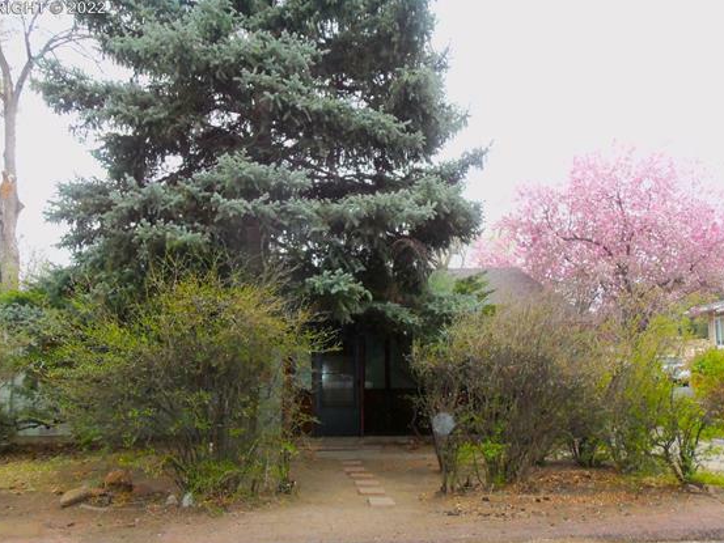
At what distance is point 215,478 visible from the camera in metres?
6.68

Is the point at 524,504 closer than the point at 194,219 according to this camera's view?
Yes

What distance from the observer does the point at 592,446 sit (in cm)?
867

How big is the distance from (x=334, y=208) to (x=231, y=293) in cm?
238

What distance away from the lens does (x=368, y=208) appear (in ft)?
27.9

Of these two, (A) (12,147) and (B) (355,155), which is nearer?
(B) (355,155)

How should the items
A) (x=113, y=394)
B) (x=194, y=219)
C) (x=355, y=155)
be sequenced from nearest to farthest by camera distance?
(x=113, y=394)
(x=194, y=219)
(x=355, y=155)

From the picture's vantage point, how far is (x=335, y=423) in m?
13.1

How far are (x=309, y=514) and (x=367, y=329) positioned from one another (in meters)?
5.50

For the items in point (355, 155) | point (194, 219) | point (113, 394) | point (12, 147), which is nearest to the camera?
point (113, 394)

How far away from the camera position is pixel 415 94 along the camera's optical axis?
9543 millimetres

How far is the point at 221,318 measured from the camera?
248 inches

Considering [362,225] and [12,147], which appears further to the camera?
[12,147]

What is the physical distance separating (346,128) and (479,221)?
8.31ft

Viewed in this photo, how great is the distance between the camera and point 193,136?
956 centimetres

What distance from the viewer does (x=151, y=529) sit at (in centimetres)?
607

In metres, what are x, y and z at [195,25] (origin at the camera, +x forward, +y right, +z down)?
(8.40, -2.20, -3.26)

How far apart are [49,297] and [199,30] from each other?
4726mm

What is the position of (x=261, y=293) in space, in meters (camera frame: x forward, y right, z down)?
(6.79, -1.09, 0.24)

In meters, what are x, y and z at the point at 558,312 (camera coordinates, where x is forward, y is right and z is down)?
(7.50, 2.34, 0.48)

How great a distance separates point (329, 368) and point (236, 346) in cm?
695

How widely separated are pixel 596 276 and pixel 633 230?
2006mm

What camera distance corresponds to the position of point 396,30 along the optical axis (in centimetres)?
946
